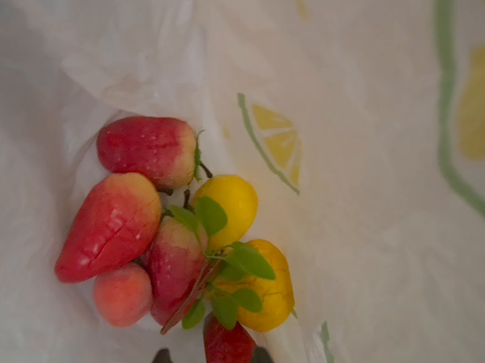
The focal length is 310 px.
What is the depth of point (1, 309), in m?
0.179
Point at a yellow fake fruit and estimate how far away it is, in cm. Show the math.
Location: (231, 191)
Edge pixels: (215, 176), (240, 238)
Size in the image = sqrt((240 - 215)^2 + (238 - 176)^2) = 67 px
Physical size ≈ 4.8 cm
Depth = focal length * physical size / size in the image = 310 * 4.8 / 67 = 22.2 cm
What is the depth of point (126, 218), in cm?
19.5
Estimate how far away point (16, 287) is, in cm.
18.5
